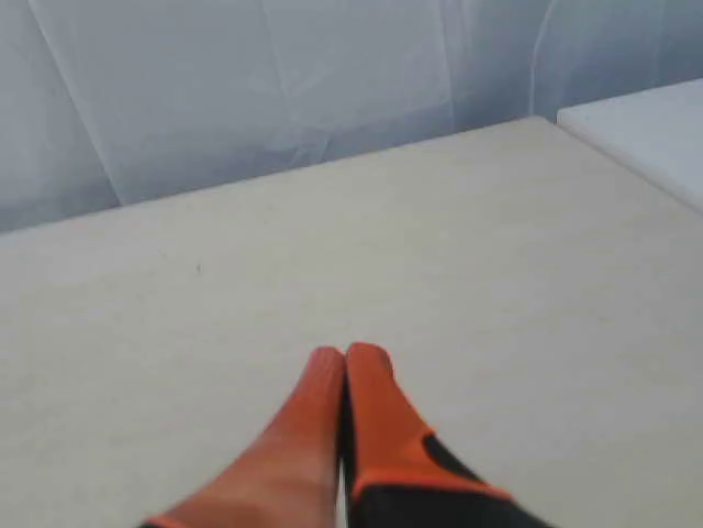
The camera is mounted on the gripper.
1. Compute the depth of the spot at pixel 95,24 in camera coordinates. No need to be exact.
The range from the camera to the spot at pixel 95,24 is 24 inches.
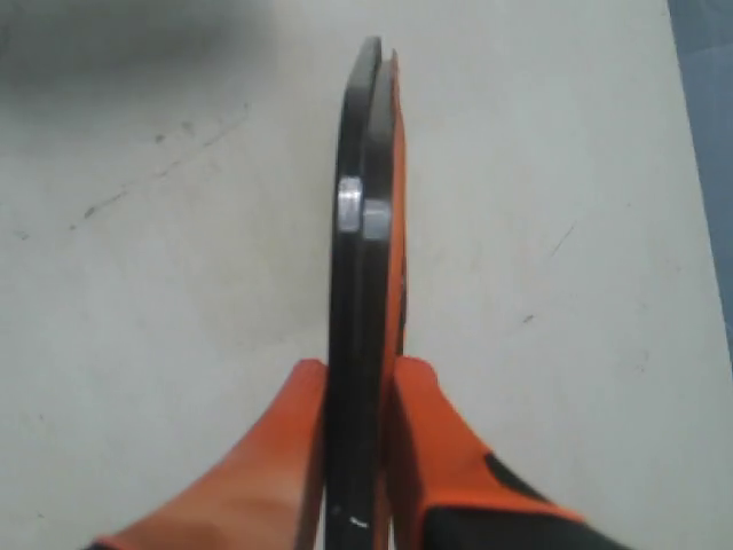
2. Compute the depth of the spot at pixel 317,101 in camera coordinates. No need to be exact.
The range from the camera to the spot at pixel 317,101 is 12 inches.
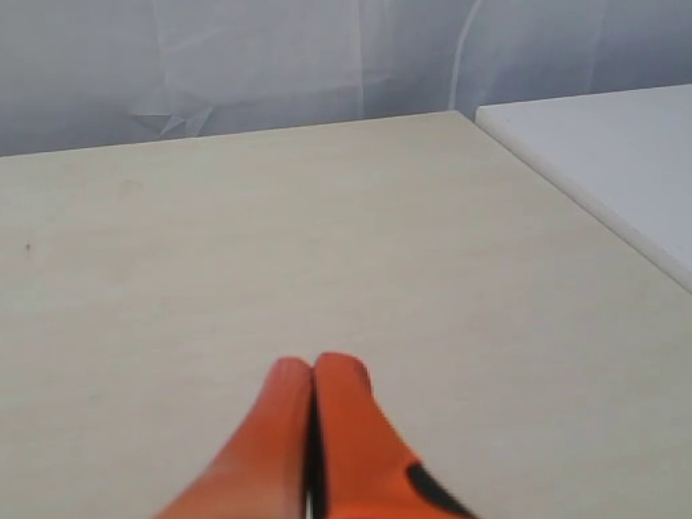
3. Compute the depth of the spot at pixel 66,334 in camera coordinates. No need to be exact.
The range from the camera to the spot at pixel 66,334 is 16 inches.
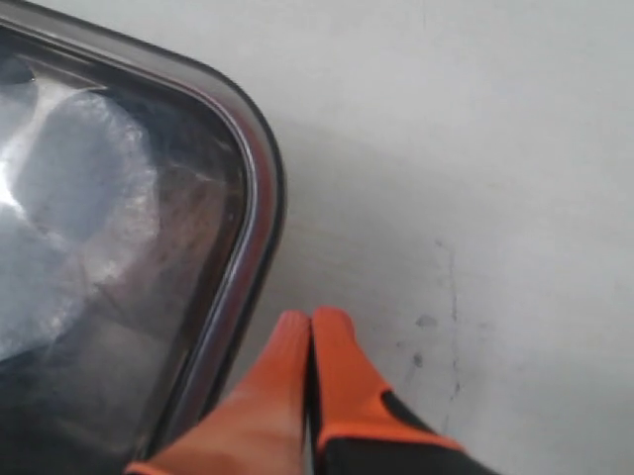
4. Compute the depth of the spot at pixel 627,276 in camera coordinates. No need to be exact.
The range from the camera to the spot at pixel 627,276 is 8 inches.
